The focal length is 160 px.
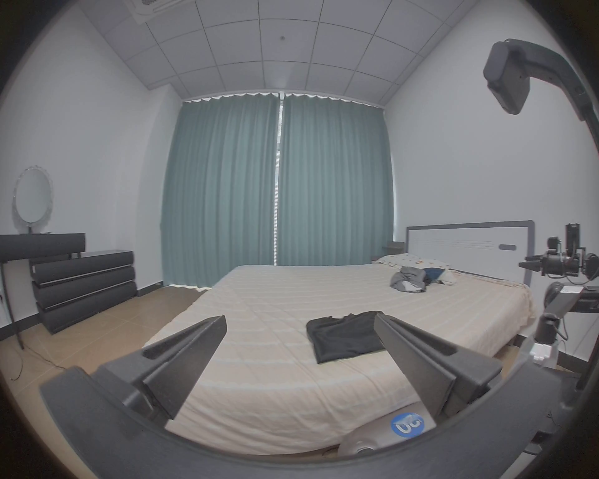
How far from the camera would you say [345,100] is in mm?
2034

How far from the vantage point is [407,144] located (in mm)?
1721

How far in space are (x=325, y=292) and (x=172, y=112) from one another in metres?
3.11

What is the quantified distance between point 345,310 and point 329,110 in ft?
8.69

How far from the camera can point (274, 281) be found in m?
1.11

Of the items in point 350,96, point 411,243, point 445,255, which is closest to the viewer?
point 445,255

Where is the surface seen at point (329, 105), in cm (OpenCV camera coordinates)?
(47.9, -204.6, 201.9)

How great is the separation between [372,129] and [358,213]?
1389mm

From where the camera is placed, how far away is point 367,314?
56.5 cm

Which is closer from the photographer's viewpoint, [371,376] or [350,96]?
[371,376]

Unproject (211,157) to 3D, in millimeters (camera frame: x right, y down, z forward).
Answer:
(-1165, -1096, 1889)

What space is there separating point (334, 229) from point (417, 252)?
1060 millimetres

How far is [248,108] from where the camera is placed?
1901mm

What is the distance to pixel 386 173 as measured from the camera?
6.944 ft

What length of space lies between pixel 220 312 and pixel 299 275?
32.07 inches

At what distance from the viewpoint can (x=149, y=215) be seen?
1.59 m

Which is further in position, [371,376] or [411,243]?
[411,243]

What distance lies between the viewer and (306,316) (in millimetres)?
612

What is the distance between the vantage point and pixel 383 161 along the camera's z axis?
210.4 centimetres

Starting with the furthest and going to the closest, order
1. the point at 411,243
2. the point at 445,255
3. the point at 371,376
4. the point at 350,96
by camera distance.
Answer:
the point at 350,96, the point at 411,243, the point at 445,255, the point at 371,376

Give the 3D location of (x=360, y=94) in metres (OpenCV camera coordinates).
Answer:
(0.957, -2.233, 1.886)

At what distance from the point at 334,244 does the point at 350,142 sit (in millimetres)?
1480

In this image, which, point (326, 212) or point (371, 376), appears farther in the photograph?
point (326, 212)
